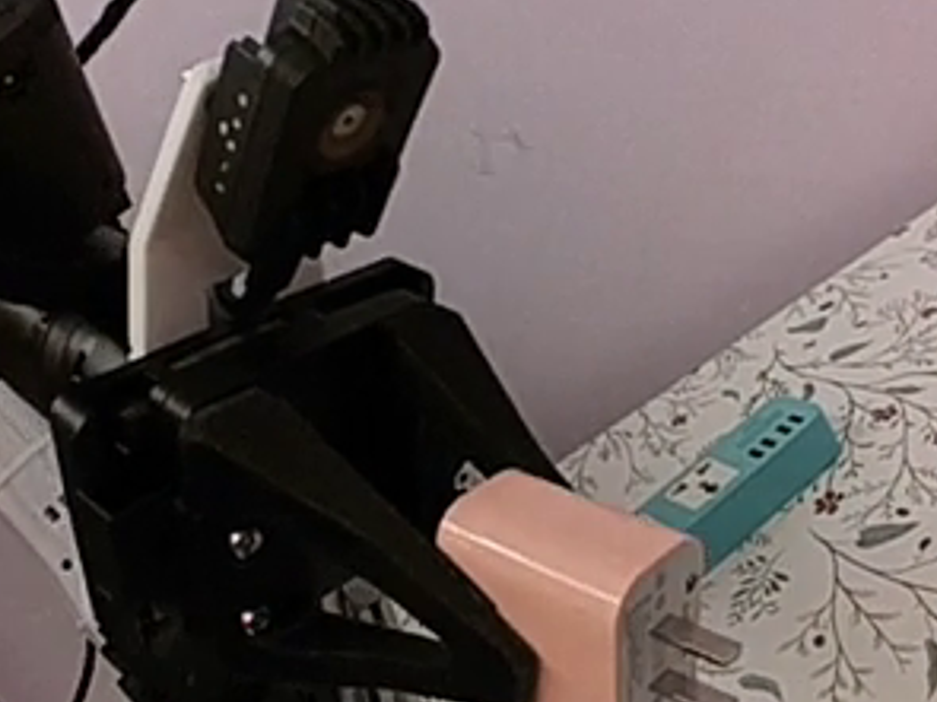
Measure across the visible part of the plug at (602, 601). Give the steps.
Physical size: about 3.5 cm
Endpoints: (529, 643), (700, 545)
Apparent size = sqrt((700 - 529)^2 + (643 - 545)^2) = 197 px
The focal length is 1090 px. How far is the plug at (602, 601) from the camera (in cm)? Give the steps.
Depth = focal length * physical size / apparent size = 1090 * 3.5 / 197 = 19.4 cm
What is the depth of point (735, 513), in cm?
57.7
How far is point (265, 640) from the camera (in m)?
0.22
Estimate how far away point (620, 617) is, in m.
0.18
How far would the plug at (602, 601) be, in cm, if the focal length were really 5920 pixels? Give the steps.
Depth = focal length * physical size / apparent size = 5920 * 3.5 / 197 = 105.2 cm
